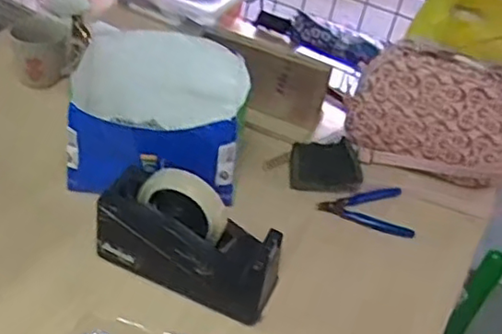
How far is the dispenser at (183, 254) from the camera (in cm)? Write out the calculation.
Opposite edges: (96, 202), (275, 284)
True size parallel to the image plane ≈ 21.2 cm
Apparent size = √((275 − 96)² + (284 − 202)²) = 197 px
Focal length ≈ 620 px
Depth = focal length × true size ÷ apparent size = 620 × 21.2 ÷ 197 = 66.7 cm
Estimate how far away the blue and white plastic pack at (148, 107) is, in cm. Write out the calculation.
Opposite edges: (68, 107), (243, 106)
True size parallel to the image plane ≈ 22.9 cm
Apparent size = √((243 − 68)² + (107 − 106)²) = 175 px
Depth = focal length × true size ÷ apparent size = 620 × 22.9 ÷ 175 = 81.1 cm
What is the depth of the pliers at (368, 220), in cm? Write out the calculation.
Opposite edges: (317, 209), (415, 231)
True size parallel to the image plane ≈ 13.1 cm
Apparent size = √((415 − 317)² + (231 − 209)²) = 100 px
Depth = focal length × true size ÷ apparent size = 620 × 13.1 ÷ 100 = 81.2 cm
